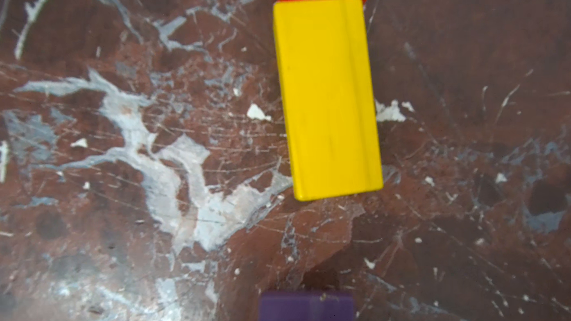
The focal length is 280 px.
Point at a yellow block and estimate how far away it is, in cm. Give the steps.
Position in the image: (320, 27)
Edge pixels: (282, 102), (372, 91)
Apparent span = sqrt((372 - 282)^2 + (102 - 91)^2) = 91 px
True span ≈ 2.9 cm
Depth = focal length * true span / apparent span = 280 * 2.9 / 91 = 8.9 cm
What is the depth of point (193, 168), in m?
0.099
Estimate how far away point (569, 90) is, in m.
0.113
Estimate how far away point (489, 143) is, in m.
0.110
